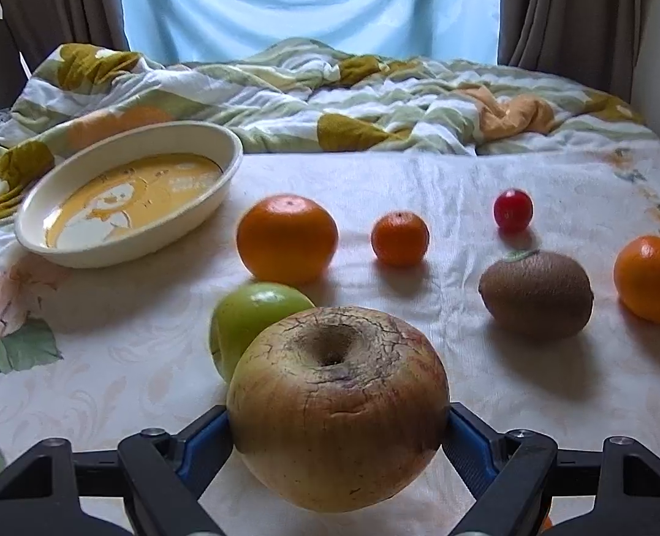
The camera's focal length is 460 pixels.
depth to the small mandarin located at x=401, y=239 = 0.27 meters
nearest to cam (the small red tomato located at x=513, y=209|the cream oval dish located at x=130, y=193) = the small red tomato
the kiwi located at x=535, y=294 depth from viewpoint = 0.21 meters
the large wrinkled brown apple located at x=338, y=402 distance from viewpoint = 0.11 meters
shallower of the green apple located at x=258, y=310 and the rumpled quilt located at x=338, y=89 = the green apple
